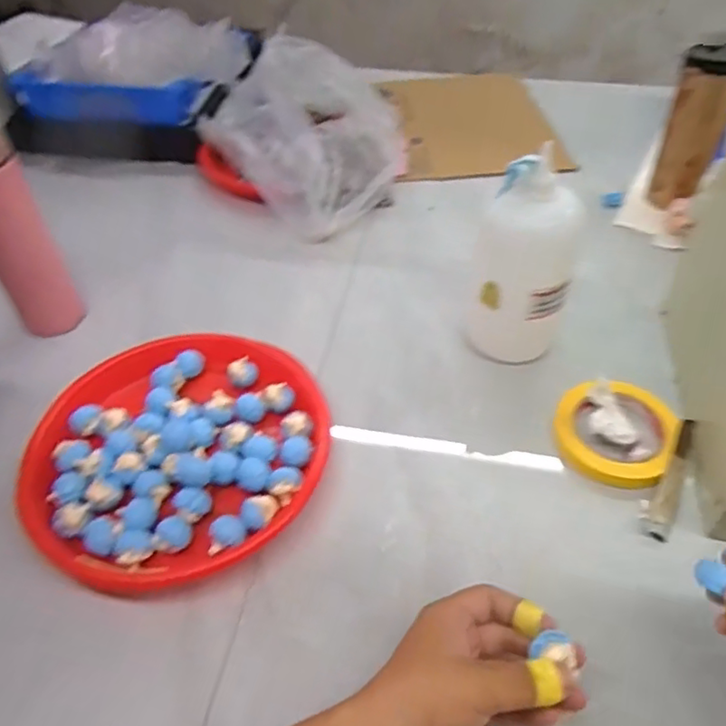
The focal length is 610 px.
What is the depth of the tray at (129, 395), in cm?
53.9
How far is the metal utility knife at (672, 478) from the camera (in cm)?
51.7
